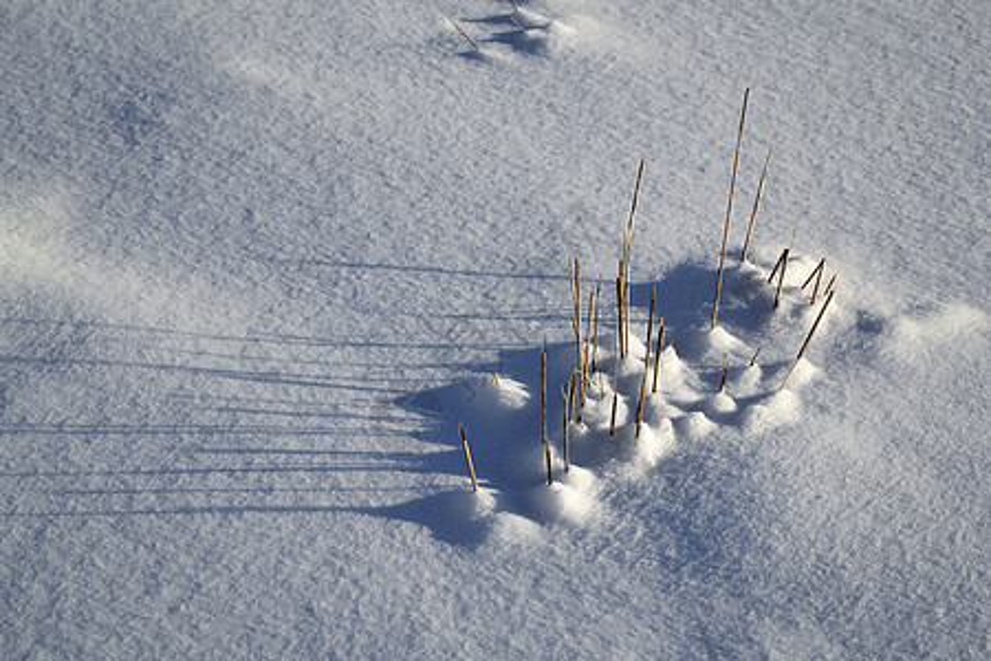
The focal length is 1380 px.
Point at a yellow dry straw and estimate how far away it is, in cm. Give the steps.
Position in the image: (730, 212)
Edges: (712, 327), (747, 89)
Span in pixels = sqrt((747 - 712)^2 + (327 - 89)^2) = 241 px
Physical span: about 25.0 cm
Distance from the camera = focal length * physical span / span in pixels = 1380 * 25.0 / 241 = 143.2 cm
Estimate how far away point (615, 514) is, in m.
1.31
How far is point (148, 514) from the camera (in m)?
1.30
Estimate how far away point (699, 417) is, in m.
1.38
